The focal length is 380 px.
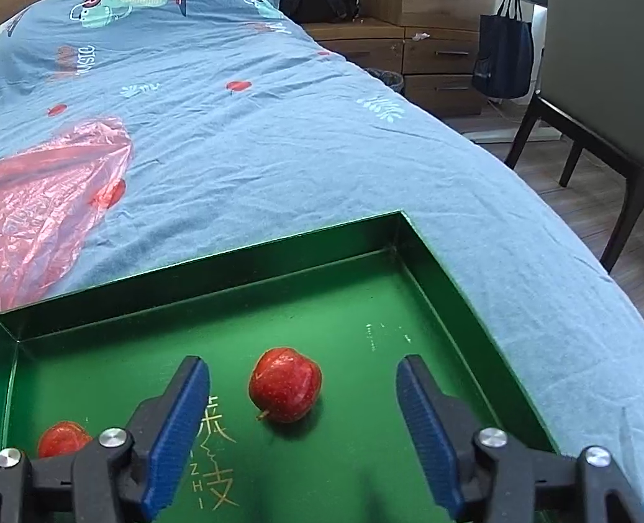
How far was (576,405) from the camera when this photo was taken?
16.7cm

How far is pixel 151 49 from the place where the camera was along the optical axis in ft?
2.579

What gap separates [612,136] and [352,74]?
1.933 ft

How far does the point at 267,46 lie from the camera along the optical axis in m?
0.726

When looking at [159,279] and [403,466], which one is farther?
[159,279]

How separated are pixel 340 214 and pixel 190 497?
21.9 cm

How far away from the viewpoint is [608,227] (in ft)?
3.461

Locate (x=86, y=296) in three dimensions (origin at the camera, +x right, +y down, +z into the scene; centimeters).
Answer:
(-14.8, 2.2, 20.8)

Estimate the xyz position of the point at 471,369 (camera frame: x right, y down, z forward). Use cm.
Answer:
(8.3, 5.9, 19.5)

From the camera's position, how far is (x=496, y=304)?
22.2cm

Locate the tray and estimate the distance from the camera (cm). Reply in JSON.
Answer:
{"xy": [377, 230], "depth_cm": 25.0}

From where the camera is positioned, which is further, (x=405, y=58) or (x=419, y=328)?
(x=405, y=58)

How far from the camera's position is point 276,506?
0.150m

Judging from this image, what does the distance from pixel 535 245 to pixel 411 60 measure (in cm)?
136.4

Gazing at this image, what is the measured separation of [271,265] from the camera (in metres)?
0.240

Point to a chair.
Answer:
(619, 62)

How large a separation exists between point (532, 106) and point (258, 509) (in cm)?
102.5

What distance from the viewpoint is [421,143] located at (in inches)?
14.99

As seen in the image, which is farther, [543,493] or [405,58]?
[405,58]
